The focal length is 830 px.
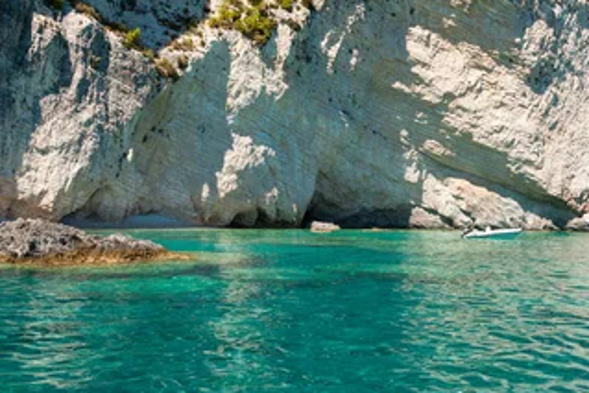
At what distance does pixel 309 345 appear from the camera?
1260 cm

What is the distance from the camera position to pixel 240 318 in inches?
588

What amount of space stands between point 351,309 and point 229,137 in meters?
28.9

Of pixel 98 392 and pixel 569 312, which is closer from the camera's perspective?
pixel 98 392

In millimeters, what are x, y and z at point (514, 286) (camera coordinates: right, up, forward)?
(5370, -2204, 20363)

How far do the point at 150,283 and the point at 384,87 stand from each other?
112 feet

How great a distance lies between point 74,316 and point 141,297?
2.52m

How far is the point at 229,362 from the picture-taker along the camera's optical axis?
37.1ft

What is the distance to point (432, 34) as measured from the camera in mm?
51365

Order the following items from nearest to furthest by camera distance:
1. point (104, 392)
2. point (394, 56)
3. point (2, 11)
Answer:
point (104, 392) < point (2, 11) < point (394, 56)

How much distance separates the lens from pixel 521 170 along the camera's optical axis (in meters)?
52.1

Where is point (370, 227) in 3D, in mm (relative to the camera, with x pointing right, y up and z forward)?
(4654, -1908, 51213)

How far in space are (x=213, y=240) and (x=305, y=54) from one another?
16.7m

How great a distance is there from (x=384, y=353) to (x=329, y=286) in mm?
7477

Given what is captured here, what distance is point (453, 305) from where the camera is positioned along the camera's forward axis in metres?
16.9

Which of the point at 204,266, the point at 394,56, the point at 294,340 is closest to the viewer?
the point at 294,340

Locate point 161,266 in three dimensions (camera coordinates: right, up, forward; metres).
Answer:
(-3.60, -1.89, 22.92)

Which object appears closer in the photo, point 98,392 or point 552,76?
point 98,392

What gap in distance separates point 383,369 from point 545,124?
147ft

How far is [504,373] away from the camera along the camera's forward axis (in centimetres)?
1086

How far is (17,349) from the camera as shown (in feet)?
39.0

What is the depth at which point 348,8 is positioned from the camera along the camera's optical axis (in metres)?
48.5
